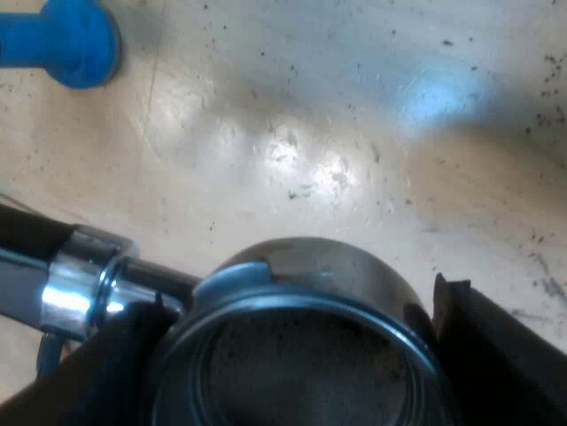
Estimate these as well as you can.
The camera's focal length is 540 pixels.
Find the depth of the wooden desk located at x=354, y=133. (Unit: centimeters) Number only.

26.9

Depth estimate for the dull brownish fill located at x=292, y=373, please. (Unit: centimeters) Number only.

12.6

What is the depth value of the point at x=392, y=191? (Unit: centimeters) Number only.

26.9

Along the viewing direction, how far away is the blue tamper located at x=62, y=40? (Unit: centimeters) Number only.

28.0

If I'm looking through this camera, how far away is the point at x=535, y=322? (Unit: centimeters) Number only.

26.0

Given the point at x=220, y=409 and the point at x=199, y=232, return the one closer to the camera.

point at x=220, y=409

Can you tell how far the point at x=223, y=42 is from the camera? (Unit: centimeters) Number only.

28.2

